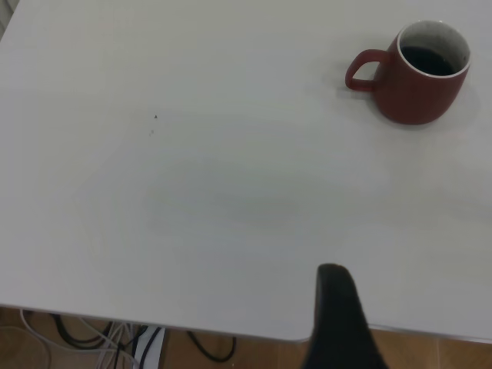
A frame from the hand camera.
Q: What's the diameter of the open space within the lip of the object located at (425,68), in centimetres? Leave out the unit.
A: 7.3
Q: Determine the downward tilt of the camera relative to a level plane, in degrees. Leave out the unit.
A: 64
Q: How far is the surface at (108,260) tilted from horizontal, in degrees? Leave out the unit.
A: 0
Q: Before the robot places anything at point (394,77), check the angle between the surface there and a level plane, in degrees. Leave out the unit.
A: 89
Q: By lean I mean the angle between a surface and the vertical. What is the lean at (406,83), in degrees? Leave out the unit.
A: 1
